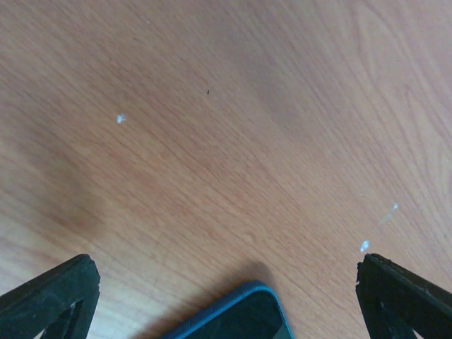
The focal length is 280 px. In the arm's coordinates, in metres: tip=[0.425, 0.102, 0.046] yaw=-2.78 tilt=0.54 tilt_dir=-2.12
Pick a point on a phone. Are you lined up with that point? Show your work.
Phone: at (250, 313)
Spot straight below the gripper: (194, 239)
Error right in the picture: about 0.026 m
Error up in the picture: about -0.041 m
Picture right, in the arm's axes = (cos(yaw), sin(yaw)) = (cos(-2.78), sin(-2.78)) = (-0.935, -0.354)
Picture up, in the arm's axes = (-sin(yaw), cos(yaw)) = (0.354, -0.935)
Move = error right * picture right + error up * picture up = 0.026 * (-0.935, -0.354) + (-0.041) * (0.354, -0.935) = (-0.039, 0.029) m
Goal = tip + move = (0.425, 0.102) + (-0.039, 0.029) = (0.386, 0.131) m
Distance to move = sqrt((-0.039)^2 + 0.029^2) = 0.049 m
Lined up (within 0.02 m)? 0.049 >= 0.02, so no
